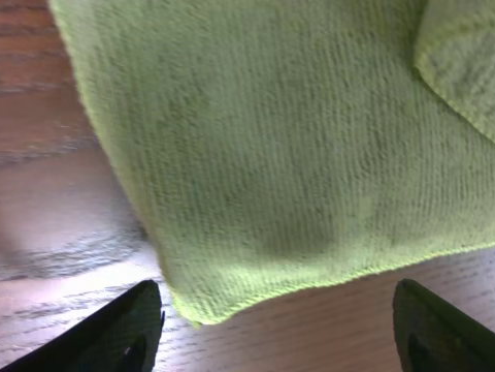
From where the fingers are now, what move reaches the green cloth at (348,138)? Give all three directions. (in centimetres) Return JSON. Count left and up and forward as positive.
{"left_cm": -2.1, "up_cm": 4.4, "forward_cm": 1.9}
